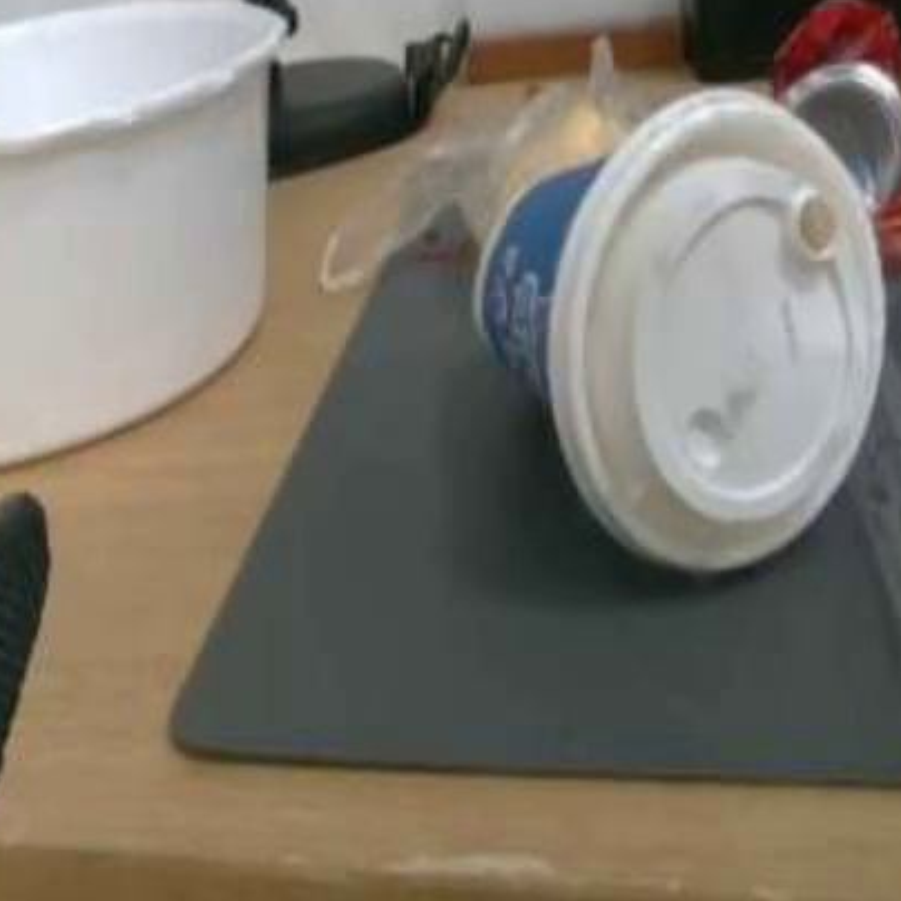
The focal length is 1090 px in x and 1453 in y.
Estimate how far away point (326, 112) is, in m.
0.665
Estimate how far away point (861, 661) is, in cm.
24.6
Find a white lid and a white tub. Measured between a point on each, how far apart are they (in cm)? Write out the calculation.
White lid: at (714, 326), depth ≈ 25.7 cm
White tub: at (1, 226), depth ≈ 35.0 cm
Difference across the image ≈ 20.5 cm
Depth difference = 35.0 − 25.7 = 9.3 cm
Straight-line distance = √(difference across the image² + depth difference²) = √(20.5² + 9.3²) = 22.5 cm
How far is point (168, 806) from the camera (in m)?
0.247
